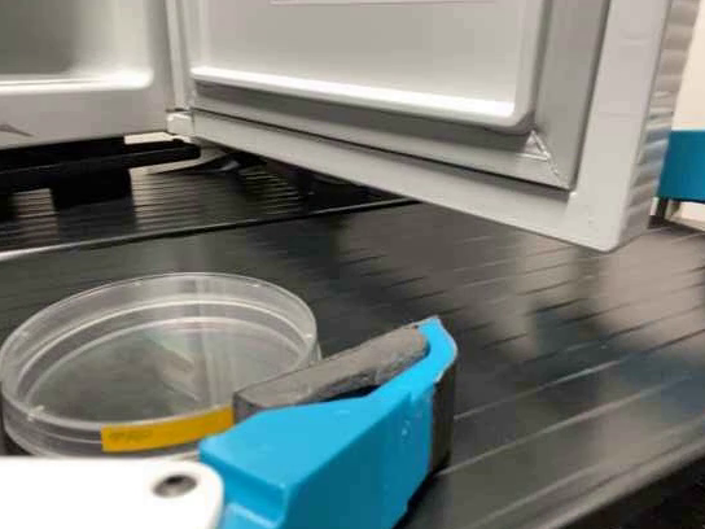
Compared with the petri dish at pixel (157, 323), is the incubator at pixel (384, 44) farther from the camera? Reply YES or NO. YES
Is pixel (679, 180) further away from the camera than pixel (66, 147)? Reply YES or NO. NO
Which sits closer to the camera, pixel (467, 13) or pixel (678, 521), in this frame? Pixel (467, 13).
